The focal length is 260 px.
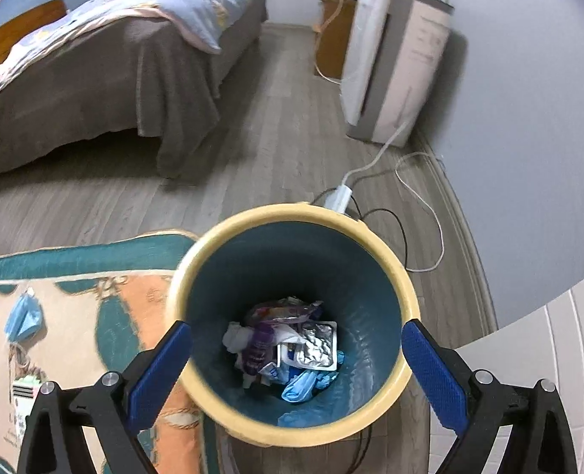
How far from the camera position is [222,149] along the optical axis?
29.94 inches

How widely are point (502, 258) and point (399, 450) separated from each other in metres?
0.46

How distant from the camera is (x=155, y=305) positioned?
243mm

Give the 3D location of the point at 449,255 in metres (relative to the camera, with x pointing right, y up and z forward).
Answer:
(0.418, -0.043, 0.604)

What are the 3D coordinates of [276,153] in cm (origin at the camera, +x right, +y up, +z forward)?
(-4.9, 25.3, 76.6)

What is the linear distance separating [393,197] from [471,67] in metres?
0.48

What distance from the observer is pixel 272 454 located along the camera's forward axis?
1.087 ft

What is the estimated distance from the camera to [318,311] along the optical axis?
43.2 cm

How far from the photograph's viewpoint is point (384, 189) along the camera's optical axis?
721 millimetres

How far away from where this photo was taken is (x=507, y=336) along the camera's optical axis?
9.80 inches

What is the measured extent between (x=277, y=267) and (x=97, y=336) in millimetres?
253

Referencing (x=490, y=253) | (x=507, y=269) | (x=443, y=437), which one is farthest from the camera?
(x=490, y=253)

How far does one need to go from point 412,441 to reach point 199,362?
43.6 centimetres

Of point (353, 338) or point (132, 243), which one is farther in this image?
point (353, 338)

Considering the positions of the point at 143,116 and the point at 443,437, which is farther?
the point at 143,116

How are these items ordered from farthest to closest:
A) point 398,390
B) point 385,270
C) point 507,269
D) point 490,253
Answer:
point 490,253 > point 507,269 > point 385,270 > point 398,390

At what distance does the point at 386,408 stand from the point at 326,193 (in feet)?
1.88

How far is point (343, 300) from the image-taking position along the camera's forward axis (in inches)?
14.87

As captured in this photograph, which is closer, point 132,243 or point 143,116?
point 132,243

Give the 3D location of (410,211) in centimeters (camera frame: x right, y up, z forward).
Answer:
(33.1, 7.5, 67.9)

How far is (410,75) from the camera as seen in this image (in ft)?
2.08

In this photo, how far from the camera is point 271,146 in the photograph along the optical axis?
78.7cm

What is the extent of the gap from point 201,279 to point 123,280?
0.10 m
